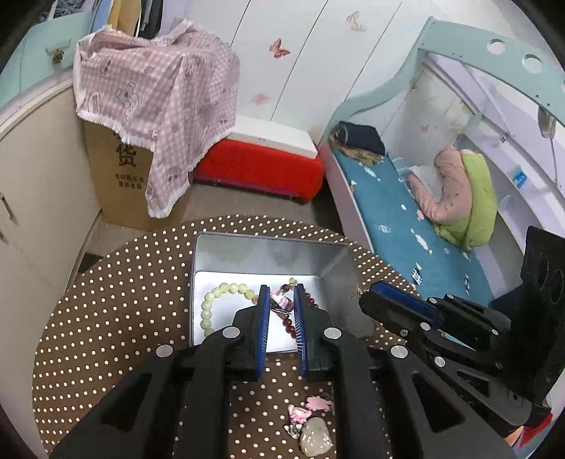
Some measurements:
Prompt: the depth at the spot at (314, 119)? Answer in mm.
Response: It's roughly 1330 millimeters from the lens.

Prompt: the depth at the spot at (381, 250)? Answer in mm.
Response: It's roughly 807 millimeters from the lens.

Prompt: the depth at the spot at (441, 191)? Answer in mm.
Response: It's roughly 1111 millimeters from the lens.

